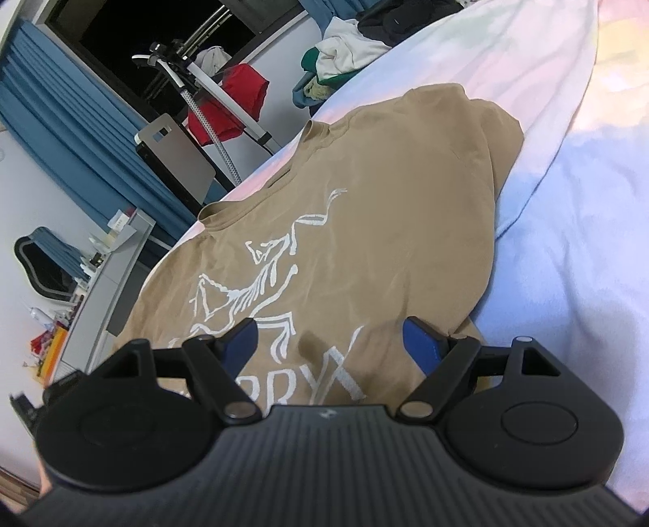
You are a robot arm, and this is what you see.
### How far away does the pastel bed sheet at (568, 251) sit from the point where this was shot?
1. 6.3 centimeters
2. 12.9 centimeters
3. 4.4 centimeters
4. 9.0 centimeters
2

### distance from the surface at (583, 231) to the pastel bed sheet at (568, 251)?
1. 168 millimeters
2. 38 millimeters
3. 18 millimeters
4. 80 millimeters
3

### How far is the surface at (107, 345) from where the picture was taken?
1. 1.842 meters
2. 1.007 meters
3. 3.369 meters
2

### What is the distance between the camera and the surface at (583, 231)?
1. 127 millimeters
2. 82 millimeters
1

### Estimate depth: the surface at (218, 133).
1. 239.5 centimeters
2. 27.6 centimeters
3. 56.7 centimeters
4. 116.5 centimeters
4

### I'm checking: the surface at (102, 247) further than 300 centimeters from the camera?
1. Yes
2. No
2

